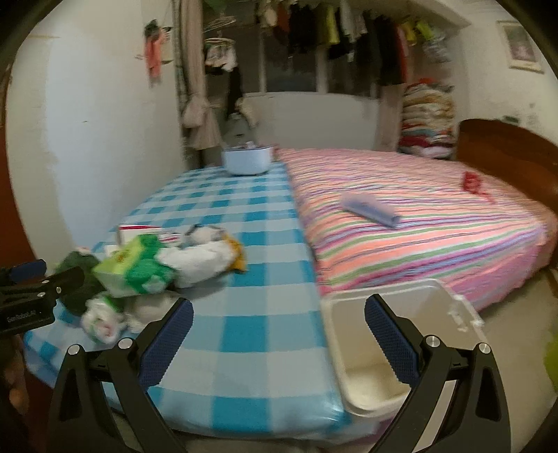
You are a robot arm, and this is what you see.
| nearer of the striped pink cover at (418, 223) and point (368, 109) | the striped pink cover at (418, 223) |
| the striped pink cover at (418, 223) / point (352, 146) distance | 2.631 meters |
| camera-to-point (352, 146) distance | 2.671 meters |
| point (406, 294)–point (368, 109) distance | 3.012 meters |
| range to point (406, 294) | 0.283 meters |
| farthest of point (288, 100) and point (193, 278) | point (288, 100) |
| point (247, 117) distance from viewpoint | 1.882 meters |
| depth to point (166, 345) | 0.076 meters |
